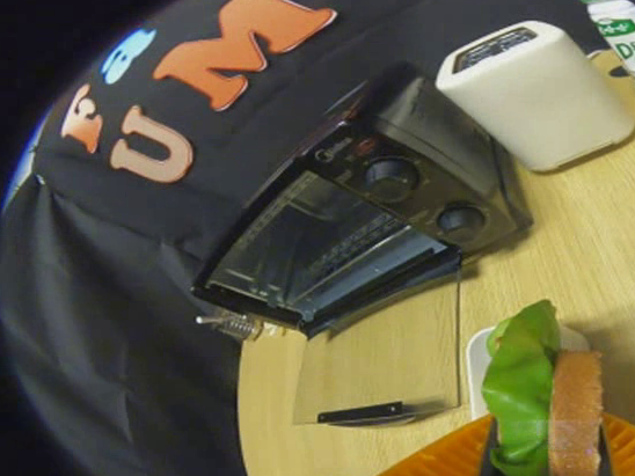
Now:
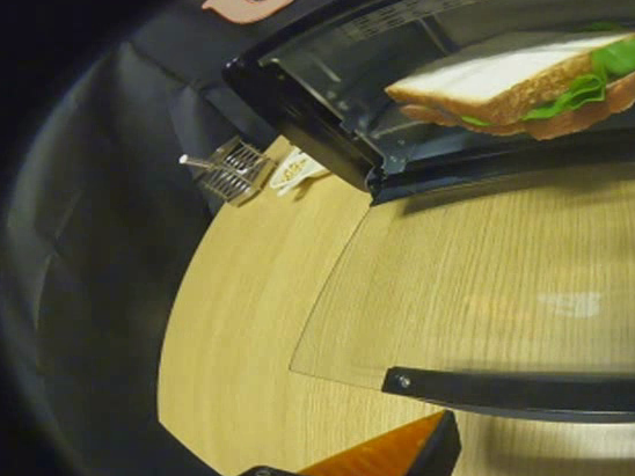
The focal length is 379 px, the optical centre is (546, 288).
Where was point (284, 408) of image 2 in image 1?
[302, 458]
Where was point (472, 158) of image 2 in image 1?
[340, 303]
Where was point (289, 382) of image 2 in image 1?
[301, 443]
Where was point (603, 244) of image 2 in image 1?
[394, 337]
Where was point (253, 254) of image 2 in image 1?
[270, 374]
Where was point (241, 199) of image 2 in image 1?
[252, 336]
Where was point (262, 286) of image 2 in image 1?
[279, 394]
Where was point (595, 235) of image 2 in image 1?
[392, 333]
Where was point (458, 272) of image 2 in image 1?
[350, 366]
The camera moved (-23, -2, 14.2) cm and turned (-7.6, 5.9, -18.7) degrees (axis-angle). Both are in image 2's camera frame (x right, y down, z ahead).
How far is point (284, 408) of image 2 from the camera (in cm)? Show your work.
In image 1: (302, 458)
Lens distortion: too large to triangulate
Depth: about 24.0 cm
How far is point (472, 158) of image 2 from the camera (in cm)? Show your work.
In image 1: (340, 303)
Lens distortion: too large to triangulate
Depth: about 23.9 cm
